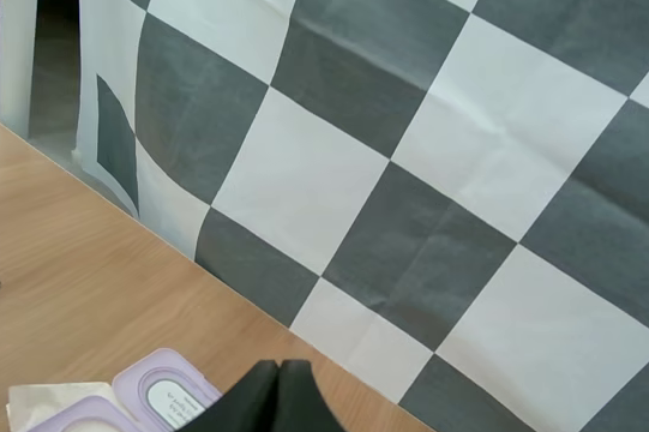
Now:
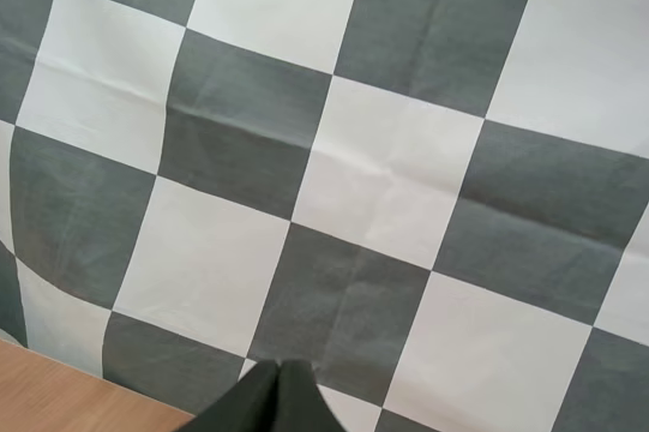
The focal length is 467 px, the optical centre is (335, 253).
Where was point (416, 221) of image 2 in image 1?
[517, 190]
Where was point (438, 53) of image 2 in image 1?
[599, 10]
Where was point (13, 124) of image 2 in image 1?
[145, 10]
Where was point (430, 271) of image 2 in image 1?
[516, 243]
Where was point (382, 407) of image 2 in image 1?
[434, 352]
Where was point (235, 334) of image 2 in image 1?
[315, 253]
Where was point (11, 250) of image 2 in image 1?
[133, 128]
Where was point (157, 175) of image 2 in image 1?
[270, 86]
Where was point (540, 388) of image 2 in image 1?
[592, 381]
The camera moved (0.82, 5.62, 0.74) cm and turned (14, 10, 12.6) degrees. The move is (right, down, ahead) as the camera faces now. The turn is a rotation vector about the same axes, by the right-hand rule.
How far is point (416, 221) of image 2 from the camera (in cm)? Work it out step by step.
Match in image 1: (517, 190)
Lens distortion: small
Corrected for the turn = (517, 190) rotated by (-14, -10, -12.6) degrees = (422, 277)
Parallax in y = 277 − 221 = 56 px
Pixels from centre = 277 − 253 = 24 px
Depth = (focal length × move down − pixels from centre × move ahead) ÷ parallax = (467 × 5.62 − 24 × 0.74) ÷ 56 = (2624.54 − 17.76) ÷ 56 = 2606.78 ÷ 56 = 46.5 cm
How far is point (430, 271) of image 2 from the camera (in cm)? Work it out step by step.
Match in image 1: (516, 243)
Lens distortion: small
Corrected for the turn = (516, 243) rotated by (-14, -10, -12.6) degrees = (436, 326)
Parallax in y = 326 − 271 = 55 px
Pixels from centre = 326 − 253 = 73 px
Depth = (focal length × move down − pixels from centre × move ahead) ÷ parallax = (467 × 5.62 − 73 × 0.74) ÷ 55 = (2624.54 − 54.02) ÷ 55 = 2570.52 ÷ 55 = 46.7 cm
